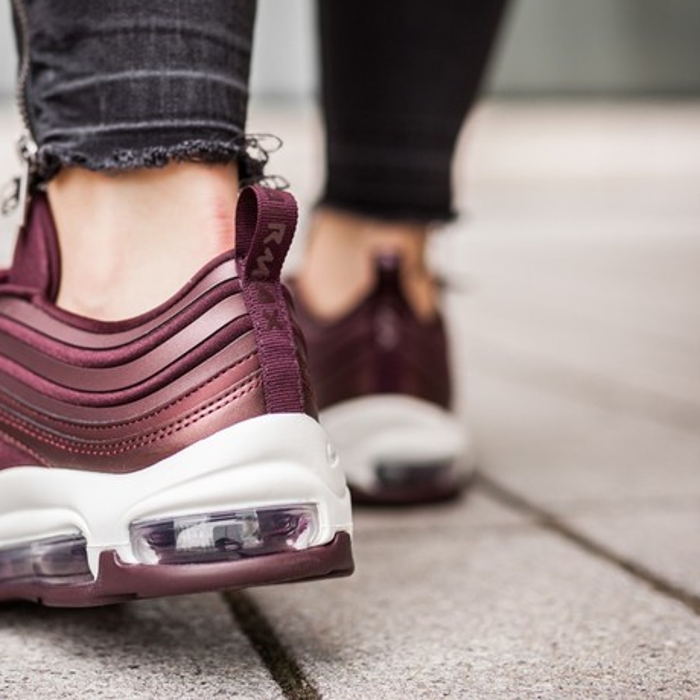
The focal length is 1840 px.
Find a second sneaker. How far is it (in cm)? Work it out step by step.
Pixel: (388, 396)
Edges: (376, 259), (422, 499)
Span in pixels = sqrt((422 - 376)^2 + (499 - 259)^2) = 244 px
Real span: about 12.1 cm
Distance from the camera = focal length * real span / span in pixels = 1840 * 12.1 / 244 = 91.2 cm
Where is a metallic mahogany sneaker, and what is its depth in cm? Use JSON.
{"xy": [108, 443], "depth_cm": 66.8}
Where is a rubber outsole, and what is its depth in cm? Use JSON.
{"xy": [125, 582], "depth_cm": 64.1}
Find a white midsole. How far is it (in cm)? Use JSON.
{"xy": [131, 495], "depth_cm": 65.3}
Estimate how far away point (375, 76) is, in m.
0.94
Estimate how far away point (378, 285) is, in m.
0.92
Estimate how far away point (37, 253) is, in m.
0.72
